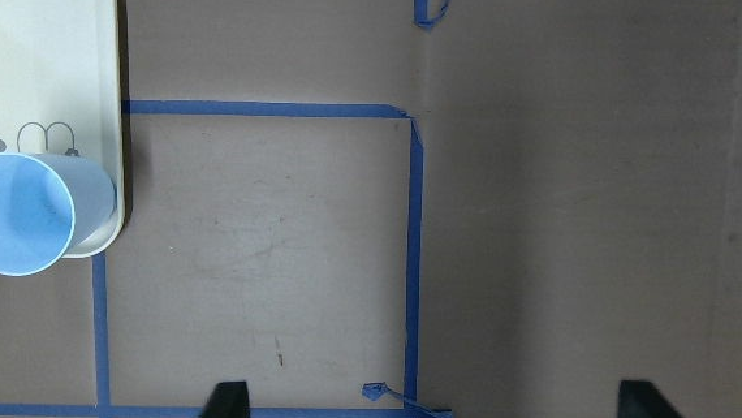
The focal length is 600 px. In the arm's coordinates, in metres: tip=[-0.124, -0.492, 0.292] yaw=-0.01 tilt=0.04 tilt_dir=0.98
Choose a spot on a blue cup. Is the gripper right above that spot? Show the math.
Blue cup: pixel (38, 205)
Going straight down, the gripper lands at: (402, 221)
Offset right in the image ≈ -0.267 m
Offset up in the image ≈ 0.021 m
Image right, in the arm's axes = (cos(yaw), sin(yaw)) = (cos(-0.01), sin(-0.01)) = (1.000, -0.010)
Image up, in the arm's axes = (-sin(yaw), cos(yaw)) = (0.010, 1.000)
Move = offset right · image right + offset up · image up = -0.267 · (1.000, -0.010) + 0.021 · (0.010, 1.000) = (-0.267, 0.024) m
Goal = tip + move = (-0.124, -0.492) + (-0.267, 0.024) = (-0.391, -0.468) m
Distance to move = √((-0.267)² + 0.024²) = 0.268 m
Lined up (within 0.02 m)? 0.268 ≥ 0.02, so no
